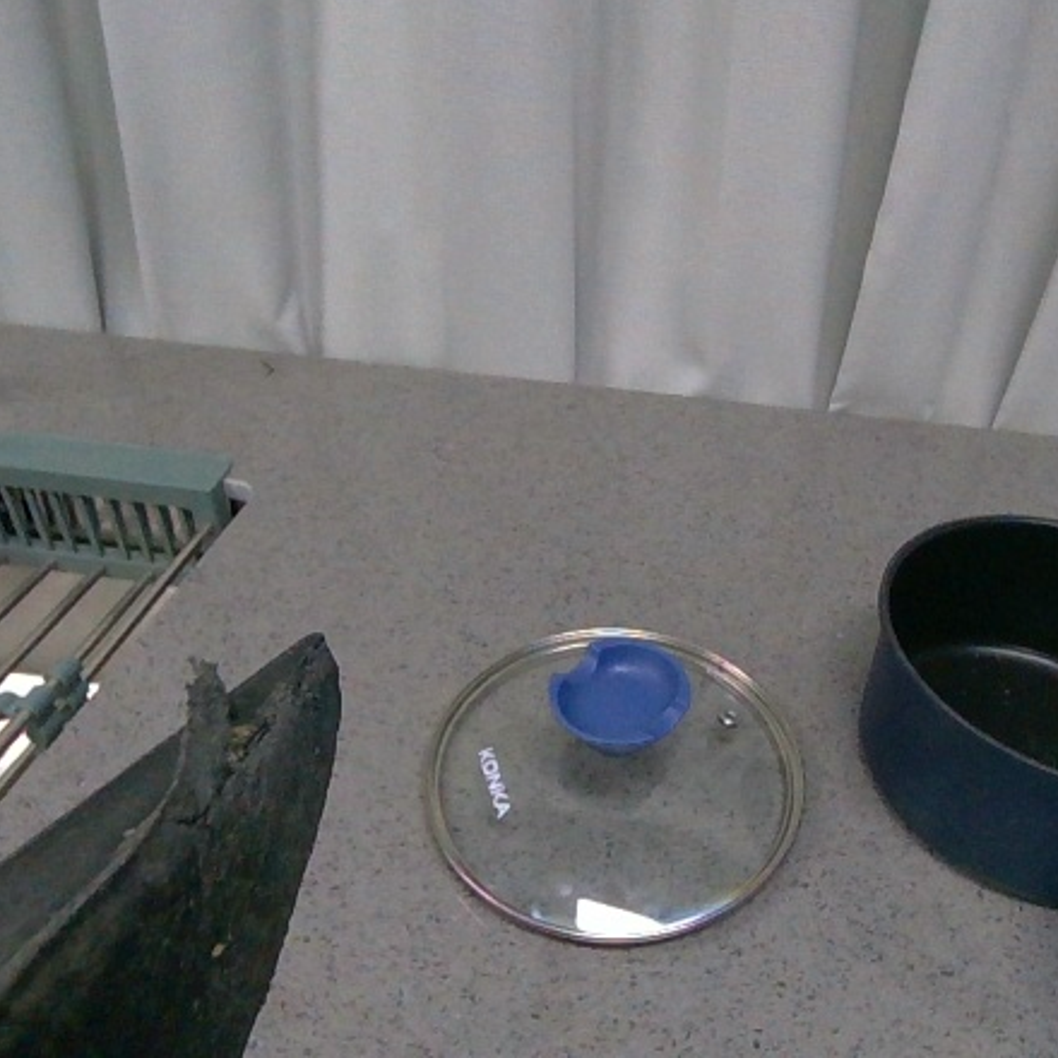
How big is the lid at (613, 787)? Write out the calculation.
Actual span ~ 16.6 cm
Opposite edges: (429, 787), (801, 787)
Span in pixels = 801 - 429 = 372 px
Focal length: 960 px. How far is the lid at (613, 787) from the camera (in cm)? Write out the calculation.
Distance = focal length * actual span / span in pixels = 960 * 16.6 / 372 = 42.8 cm
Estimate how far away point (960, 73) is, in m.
0.584
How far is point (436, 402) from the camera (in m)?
0.713
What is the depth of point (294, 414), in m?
0.690
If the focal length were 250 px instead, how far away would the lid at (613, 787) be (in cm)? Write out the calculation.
Distance = focal length * actual span / span in pixels = 250 * 16.6 / 372 = 11.2 cm
